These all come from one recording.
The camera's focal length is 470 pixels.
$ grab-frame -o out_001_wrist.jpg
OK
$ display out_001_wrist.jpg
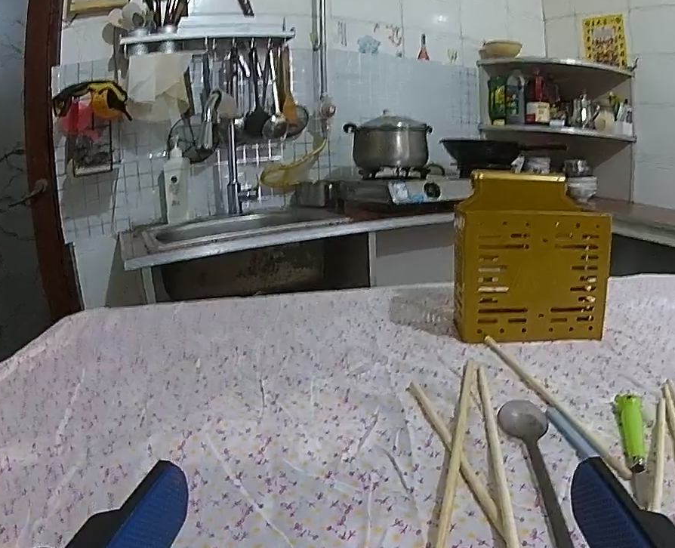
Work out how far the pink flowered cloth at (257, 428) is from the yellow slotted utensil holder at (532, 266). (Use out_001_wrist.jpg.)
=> About 0.29 m.
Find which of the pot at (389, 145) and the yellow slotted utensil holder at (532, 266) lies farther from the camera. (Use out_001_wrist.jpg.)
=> Probably the pot.
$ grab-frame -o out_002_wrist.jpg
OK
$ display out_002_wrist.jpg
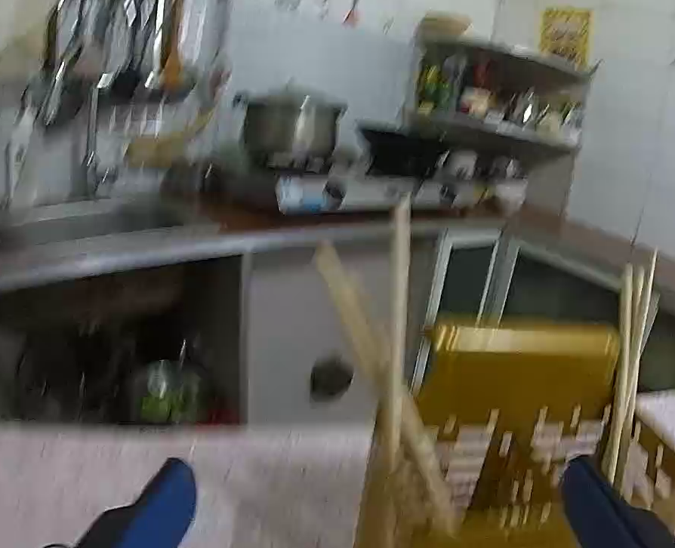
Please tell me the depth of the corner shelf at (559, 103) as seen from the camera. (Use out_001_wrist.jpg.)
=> Somewhere near 1.92 m.
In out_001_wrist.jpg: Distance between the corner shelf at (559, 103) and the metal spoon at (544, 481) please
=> Somewhere around 2.13 m.
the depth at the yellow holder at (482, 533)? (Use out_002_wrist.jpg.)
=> It's 0.13 m away.
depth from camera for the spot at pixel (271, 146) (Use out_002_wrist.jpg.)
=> Estimated at 1.09 m.
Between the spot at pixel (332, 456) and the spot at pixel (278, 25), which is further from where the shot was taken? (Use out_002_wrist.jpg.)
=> The spot at pixel (278, 25), I'd say.
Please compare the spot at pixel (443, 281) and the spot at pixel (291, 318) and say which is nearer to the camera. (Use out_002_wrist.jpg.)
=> It looks like the spot at pixel (291, 318) is nearer.
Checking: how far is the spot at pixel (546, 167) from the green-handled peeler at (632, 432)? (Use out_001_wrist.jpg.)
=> Roughly 2.04 m in a straight line.
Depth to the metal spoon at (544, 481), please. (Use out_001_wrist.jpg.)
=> It's roughly 0.23 m from the lens.
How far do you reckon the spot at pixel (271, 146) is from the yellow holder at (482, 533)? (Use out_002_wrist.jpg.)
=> About 1.06 m apart.
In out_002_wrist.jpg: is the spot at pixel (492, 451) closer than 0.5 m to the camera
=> Yes
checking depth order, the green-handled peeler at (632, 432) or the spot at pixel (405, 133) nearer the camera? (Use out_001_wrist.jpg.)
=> It looks like the green-handled peeler at (632, 432) is nearer.
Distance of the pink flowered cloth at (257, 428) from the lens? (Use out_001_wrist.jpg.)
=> The camera is 0.31 m from the pink flowered cloth at (257, 428).
